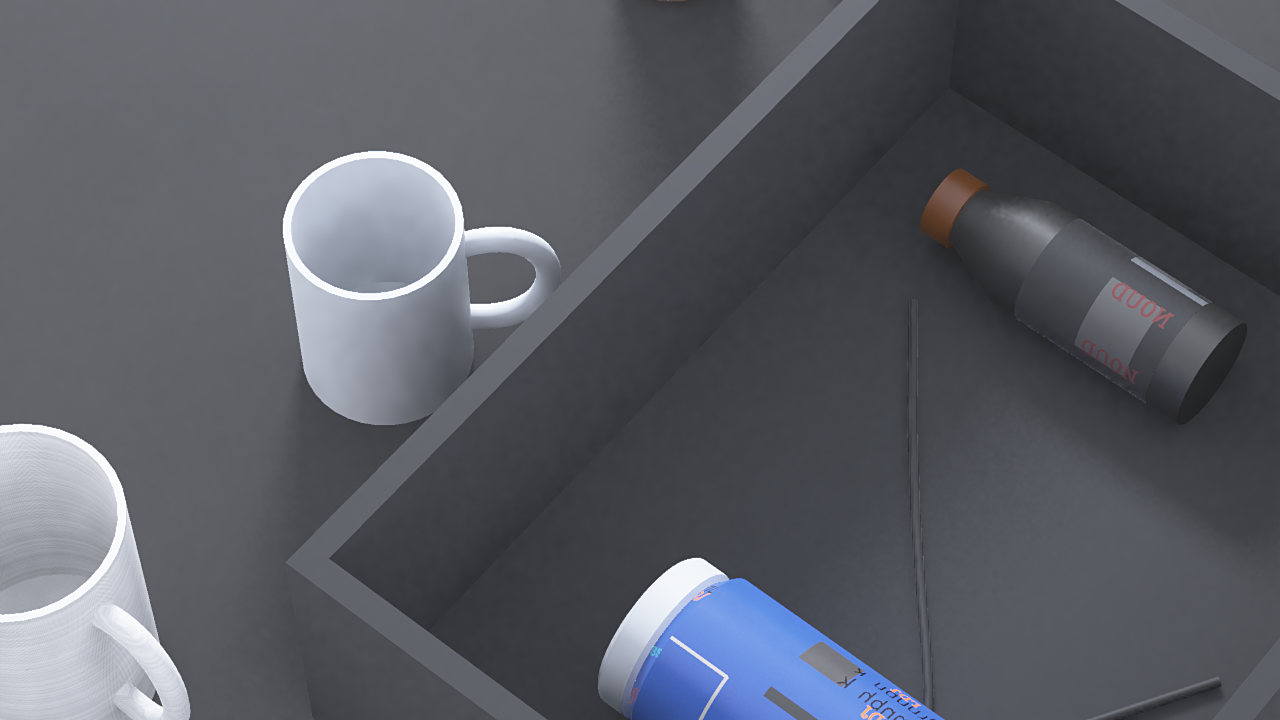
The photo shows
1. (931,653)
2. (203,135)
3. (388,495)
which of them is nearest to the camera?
(388,495)

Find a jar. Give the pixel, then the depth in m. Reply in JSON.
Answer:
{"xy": [736, 659], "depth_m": 1.343}

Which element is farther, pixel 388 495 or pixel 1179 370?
pixel 1179 370

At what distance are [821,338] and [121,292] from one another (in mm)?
287

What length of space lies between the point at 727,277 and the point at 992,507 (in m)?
0.14

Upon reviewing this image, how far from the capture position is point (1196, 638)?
4.689 feet

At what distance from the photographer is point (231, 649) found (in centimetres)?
143.5

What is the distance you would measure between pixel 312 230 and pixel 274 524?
0.12 meters

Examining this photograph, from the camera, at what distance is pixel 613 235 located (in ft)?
4.56

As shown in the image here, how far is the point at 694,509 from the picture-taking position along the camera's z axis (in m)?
1.46

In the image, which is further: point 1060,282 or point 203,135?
point 203,135

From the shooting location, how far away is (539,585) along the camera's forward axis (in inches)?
56.82

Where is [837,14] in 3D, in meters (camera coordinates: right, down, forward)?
(0.077, -0.134, 1.445)

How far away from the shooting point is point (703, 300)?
147.5 cm

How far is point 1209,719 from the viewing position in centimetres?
141.0

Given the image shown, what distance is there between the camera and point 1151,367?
1.45 metres

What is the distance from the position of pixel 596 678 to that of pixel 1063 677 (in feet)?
0.58

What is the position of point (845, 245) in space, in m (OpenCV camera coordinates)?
(0.084, -0.047, 1.528)
